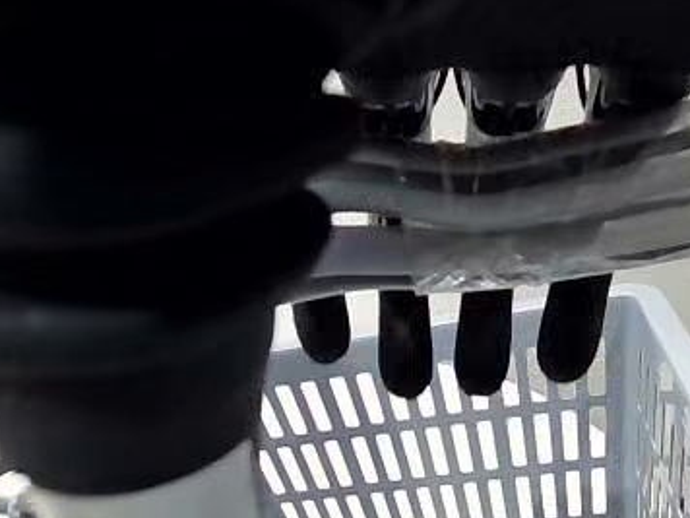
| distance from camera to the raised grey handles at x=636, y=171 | 79 mm |
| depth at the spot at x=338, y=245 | 87 mm |
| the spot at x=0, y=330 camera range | 55 mm |
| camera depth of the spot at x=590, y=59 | 72 mm |
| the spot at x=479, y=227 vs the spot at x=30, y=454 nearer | the spot at x=30, y=454 |
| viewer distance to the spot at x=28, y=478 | 66 mm |
